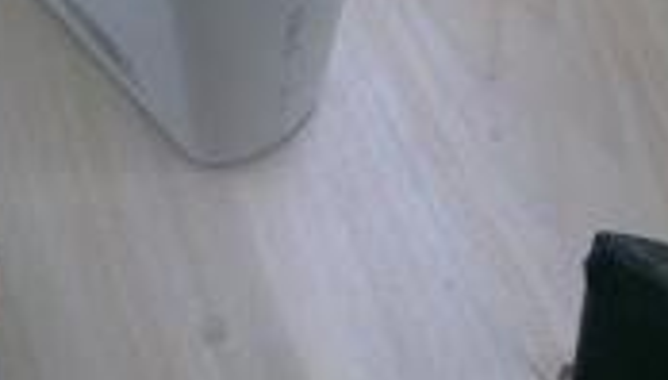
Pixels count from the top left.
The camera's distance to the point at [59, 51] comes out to 20.9 cm.
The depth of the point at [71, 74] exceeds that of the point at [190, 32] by 7.7 cm.
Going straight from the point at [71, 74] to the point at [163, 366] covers 7.8 cm.
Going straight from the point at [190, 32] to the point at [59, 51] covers 9.3 cm.
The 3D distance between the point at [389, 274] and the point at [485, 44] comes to 6.5 cm.
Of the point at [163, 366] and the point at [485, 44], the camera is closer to the point at [163, 366].
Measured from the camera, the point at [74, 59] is 20.9 cm away.
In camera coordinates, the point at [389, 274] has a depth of 20.4 cm.
